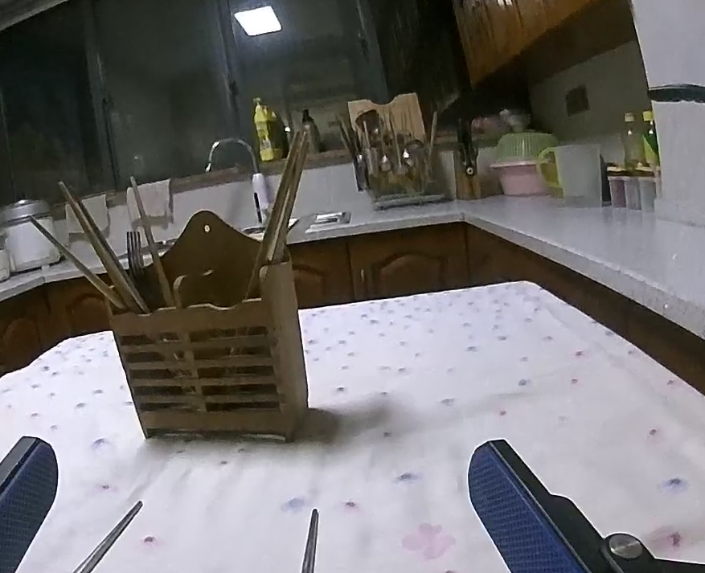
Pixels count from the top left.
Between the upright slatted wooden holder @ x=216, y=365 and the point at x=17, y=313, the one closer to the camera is the upright slatted wooden holder @ x=216, y=365.
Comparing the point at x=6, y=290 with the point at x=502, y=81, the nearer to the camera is the point at x=6, y=290.
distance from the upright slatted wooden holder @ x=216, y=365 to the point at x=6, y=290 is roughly 1.3 m
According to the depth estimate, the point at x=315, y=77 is 2.0 m from the camera.
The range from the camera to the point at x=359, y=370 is 0.5 m.
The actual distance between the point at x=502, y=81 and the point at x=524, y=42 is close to 0.6 m.
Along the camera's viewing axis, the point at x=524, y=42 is 1.3 m out.
